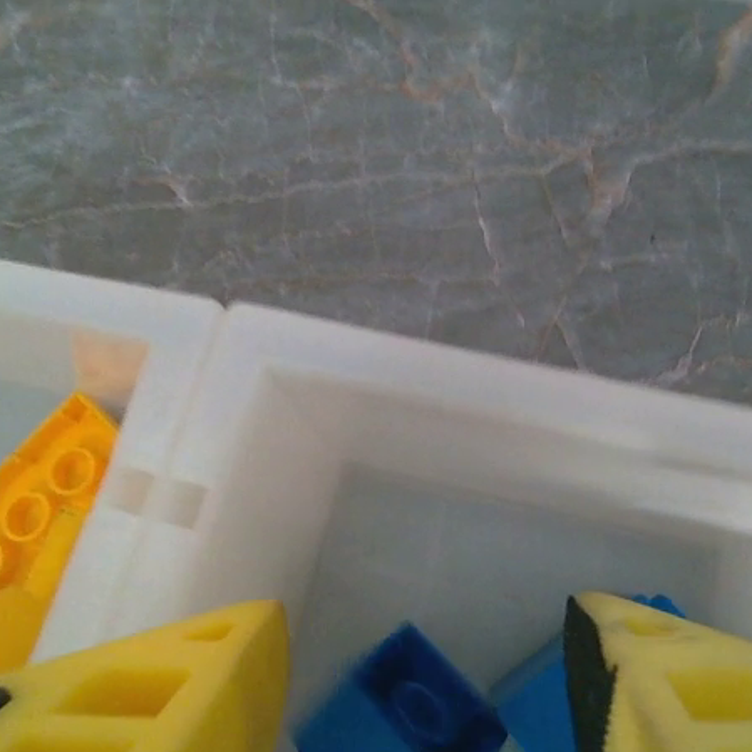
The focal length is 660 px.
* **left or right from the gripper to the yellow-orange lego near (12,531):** Left.
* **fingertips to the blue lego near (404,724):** 5 centimetres.
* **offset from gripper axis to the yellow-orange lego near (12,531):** Left 11 centimetres and down 4 centimetres.
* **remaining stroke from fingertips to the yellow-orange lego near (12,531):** 7 centimetres.
